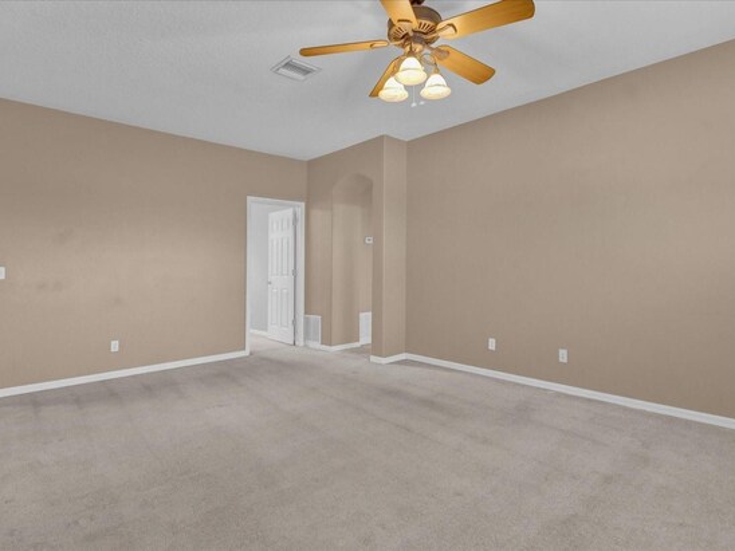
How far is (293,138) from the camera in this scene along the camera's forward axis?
5342 mm

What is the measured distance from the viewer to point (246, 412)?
3532 mm

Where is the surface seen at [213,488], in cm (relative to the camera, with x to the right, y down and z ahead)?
(-84, 117, 232)

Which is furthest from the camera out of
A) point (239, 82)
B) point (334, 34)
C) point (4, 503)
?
point (239, 82)

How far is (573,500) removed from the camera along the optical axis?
222cm

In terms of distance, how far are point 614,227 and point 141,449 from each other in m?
4.12

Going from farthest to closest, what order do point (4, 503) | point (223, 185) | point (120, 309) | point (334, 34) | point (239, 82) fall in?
point (223, 185)
point (120, 309)
point (239, 82)
point (334, 34)
point (4, 503)

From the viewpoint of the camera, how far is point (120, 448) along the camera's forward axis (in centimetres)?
283

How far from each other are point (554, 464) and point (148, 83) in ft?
14.3

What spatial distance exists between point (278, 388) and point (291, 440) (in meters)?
1.32

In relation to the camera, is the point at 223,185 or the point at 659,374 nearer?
the point at 659,374

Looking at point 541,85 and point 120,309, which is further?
point 120,309

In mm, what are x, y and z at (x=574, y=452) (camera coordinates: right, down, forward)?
(1354, 1158, 2777)

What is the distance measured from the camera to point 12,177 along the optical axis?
4.05 meters

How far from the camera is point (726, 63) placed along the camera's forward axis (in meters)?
3.19

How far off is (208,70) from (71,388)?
11.1 ft

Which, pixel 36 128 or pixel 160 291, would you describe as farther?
pixel 160 291

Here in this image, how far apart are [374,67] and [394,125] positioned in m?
1.50

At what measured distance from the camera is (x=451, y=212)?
16.6 ft

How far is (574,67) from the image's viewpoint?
11.6ft

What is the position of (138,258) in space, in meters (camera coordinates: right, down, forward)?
(-2.65, -0.20, 4.89)

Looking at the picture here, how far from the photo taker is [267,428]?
3179 millimetres

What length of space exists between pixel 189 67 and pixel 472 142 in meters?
2.99
